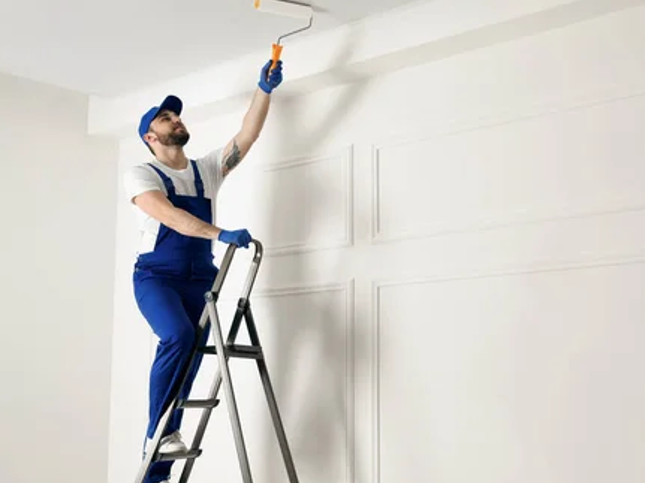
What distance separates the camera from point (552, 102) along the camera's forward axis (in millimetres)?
3113

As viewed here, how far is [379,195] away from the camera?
3580mm

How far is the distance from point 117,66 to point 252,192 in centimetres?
89

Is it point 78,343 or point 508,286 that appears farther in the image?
point 78,343

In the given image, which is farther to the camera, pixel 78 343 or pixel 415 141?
pixel 78 343

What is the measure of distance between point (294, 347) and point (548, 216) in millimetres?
1318

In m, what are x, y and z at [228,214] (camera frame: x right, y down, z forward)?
(-0.46, -0.13, 4.19)

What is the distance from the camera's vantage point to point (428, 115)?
3.48 m

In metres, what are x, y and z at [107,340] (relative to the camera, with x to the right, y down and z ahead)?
(-1.13, 0.52, 4.59)

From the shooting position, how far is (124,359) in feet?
14.9

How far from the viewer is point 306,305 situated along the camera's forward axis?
3.78 metres

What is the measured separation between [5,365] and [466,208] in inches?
92.8

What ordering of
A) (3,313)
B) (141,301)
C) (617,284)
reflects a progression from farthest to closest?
(3,313) > (141,301) > (617,284)

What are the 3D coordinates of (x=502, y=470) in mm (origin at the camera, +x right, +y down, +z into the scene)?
(639, 815, 3031)

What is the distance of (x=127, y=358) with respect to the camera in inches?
178

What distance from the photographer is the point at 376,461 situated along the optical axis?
11.1ft

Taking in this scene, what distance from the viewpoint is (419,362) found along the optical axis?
131 inches

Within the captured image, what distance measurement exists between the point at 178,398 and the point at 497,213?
54.2 inches

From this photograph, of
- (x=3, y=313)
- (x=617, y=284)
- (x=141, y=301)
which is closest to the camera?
(x=617, y=284)

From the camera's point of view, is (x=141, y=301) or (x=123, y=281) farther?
(x=123, y=281)

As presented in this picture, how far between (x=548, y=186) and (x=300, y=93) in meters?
1.36

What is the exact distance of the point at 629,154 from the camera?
9.51 ft

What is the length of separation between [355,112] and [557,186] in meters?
1.05
